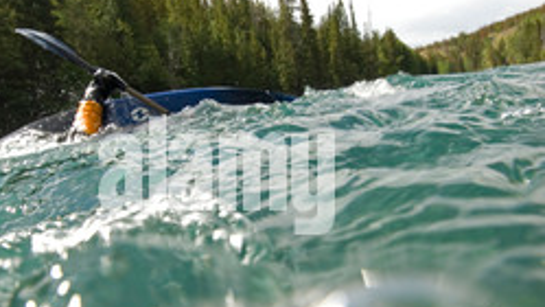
From this vantage point, how far off is the kayak paddle at (82,62)? Answer: About 4.76 m.
From this vantage point, how far off is the kayaker at (97,104)? Answer: About 4.23 m.
Can you measure the kayak paddle at (82,62) to the kayaker at (97,104)? Answer: It's about 0.73 m.
